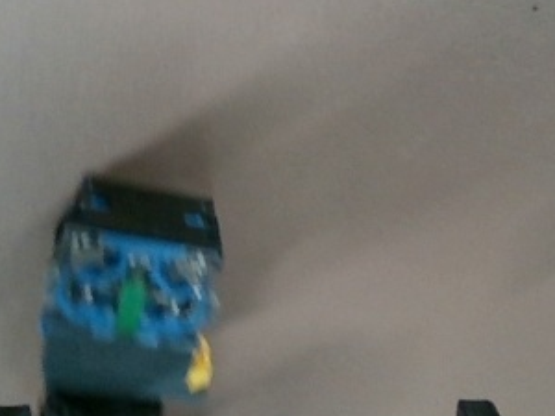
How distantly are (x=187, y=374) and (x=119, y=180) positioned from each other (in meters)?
0.048

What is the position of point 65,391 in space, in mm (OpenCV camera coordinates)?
(-48, 41, 166)

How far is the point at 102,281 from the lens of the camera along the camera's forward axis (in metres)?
0.150

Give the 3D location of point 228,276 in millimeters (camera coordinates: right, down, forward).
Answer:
(-12, 17, 186)

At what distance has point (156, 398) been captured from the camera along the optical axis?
0.545ft

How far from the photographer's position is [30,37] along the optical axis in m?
0.154

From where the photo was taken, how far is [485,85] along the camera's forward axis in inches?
6.81

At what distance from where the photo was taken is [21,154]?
0.165 m

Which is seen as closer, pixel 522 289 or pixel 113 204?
pixel 113 204

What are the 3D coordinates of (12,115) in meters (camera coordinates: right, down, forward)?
(-0.059, -0.021, 0.161)

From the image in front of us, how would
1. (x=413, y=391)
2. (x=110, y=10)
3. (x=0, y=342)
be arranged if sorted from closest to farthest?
1. (x=110, y=10)
2. (x=0, y=342)
3. (x=413, y=391)

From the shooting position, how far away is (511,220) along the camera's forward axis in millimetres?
190

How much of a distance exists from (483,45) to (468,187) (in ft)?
0.122

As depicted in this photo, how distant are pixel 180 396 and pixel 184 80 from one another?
7.2 centimetres

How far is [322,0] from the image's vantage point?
15.9cm

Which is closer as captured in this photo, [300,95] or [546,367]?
[300,95]

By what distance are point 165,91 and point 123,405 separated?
0.072 metres

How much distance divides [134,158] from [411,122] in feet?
0.221

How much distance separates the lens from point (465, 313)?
0.657 ft

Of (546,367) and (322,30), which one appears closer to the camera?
(322,30)

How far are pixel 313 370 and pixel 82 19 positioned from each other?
0.364 feet

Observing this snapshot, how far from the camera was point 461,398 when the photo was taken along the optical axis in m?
0.213

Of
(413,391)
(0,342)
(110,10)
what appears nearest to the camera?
(110,10)
